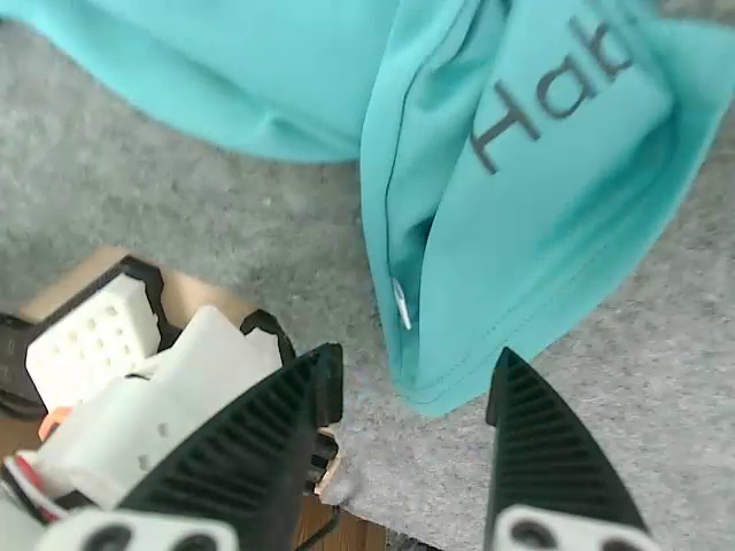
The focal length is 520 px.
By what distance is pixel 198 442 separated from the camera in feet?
0.303

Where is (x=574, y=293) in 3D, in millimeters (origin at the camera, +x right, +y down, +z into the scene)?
(72, 6, 192)

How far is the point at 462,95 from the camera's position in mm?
164

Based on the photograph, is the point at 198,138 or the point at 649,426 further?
the point at 649,426

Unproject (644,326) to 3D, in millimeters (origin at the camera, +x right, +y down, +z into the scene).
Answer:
(103, 20, 201)

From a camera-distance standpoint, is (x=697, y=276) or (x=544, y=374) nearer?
(x=697, y=276)

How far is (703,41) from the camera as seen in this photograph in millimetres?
148

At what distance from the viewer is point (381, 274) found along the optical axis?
191 mm

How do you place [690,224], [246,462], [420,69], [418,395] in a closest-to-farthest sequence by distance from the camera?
[246,462], [420,69], [690,224], [418,395]

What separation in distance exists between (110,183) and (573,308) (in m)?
0.175

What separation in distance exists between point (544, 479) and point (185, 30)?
158 millimetres

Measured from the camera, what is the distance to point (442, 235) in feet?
0.577

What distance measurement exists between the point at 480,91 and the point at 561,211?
0.160 ft

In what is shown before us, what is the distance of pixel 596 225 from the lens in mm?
181

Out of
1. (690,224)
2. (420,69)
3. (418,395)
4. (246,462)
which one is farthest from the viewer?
(418,395)

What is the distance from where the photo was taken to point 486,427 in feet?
0.747

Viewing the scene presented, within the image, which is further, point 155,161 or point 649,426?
point 649,426

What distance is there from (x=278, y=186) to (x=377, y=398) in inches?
3.96

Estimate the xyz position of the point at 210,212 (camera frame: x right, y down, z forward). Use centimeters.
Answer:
(-6.1, -2.3, 18.9)

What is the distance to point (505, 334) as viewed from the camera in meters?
0.199

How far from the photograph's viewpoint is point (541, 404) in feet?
0.351

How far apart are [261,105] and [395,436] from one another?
0.495 feet
